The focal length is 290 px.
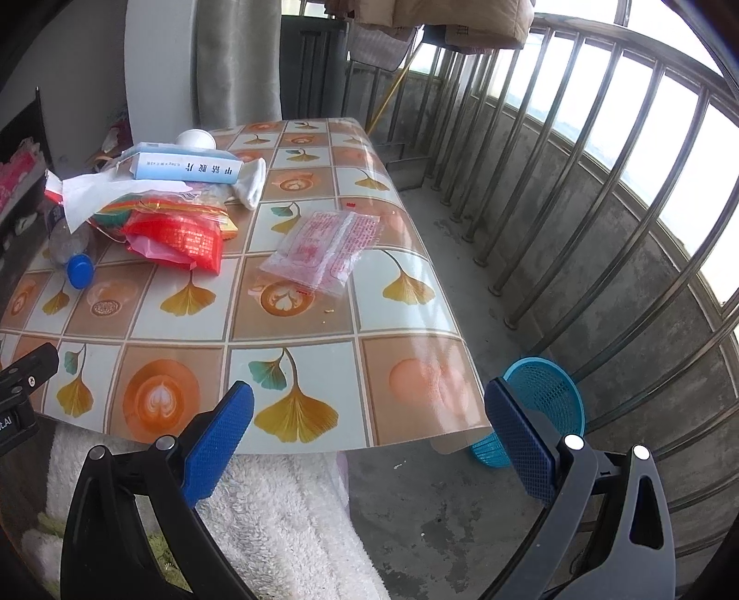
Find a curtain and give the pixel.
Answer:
(235, 60)

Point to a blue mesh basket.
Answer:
(545, 402)

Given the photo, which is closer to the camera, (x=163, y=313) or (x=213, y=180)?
(x=163, y=313)

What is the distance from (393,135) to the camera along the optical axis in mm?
1516

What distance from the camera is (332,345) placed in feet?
0.659

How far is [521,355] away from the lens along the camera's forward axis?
0.822 metres

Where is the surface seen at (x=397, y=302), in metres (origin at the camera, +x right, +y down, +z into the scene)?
(0.025, -0.001, 0.232)

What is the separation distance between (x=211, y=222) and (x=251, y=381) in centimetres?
14.7

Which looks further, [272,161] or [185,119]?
[185,119]

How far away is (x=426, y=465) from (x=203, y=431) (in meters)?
0.639

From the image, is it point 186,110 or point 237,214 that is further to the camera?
point 186,110

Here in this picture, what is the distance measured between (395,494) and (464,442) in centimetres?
39.9

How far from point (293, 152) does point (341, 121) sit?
0.263 meters

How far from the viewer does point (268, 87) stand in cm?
69.2

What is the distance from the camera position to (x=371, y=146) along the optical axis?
52.5cm

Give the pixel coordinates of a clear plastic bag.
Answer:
[323,249]

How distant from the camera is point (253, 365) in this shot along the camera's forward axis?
0.184 metres

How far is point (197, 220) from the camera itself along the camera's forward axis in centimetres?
20.8

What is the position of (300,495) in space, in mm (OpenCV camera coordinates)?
(-48, 137, 166)

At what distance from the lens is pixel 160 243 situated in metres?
0.186
